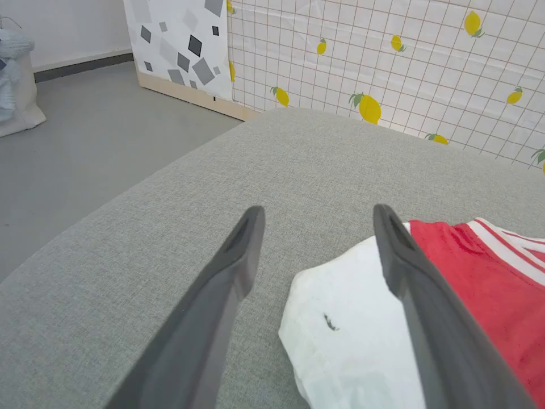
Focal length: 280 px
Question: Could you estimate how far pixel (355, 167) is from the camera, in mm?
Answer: Roughly 323 mm.

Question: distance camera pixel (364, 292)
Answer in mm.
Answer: The camera is 183 mm from pixel (364, 292).

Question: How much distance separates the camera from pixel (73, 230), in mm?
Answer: The depth is 271 mm.

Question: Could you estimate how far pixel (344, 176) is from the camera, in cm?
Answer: It's about 30.8 cm away.

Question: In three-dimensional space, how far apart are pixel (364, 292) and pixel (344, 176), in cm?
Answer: That's roughly 15.6 cm.

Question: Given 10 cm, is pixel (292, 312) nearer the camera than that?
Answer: no

